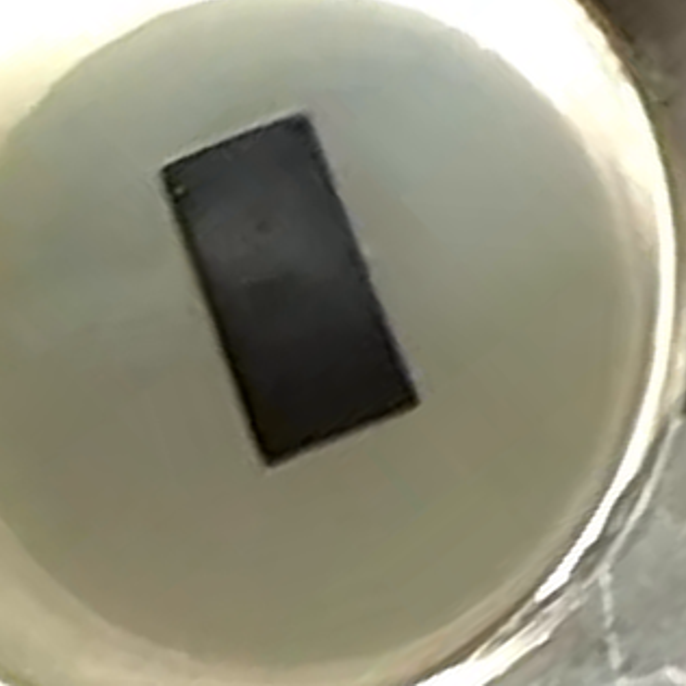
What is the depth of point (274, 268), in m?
0.665
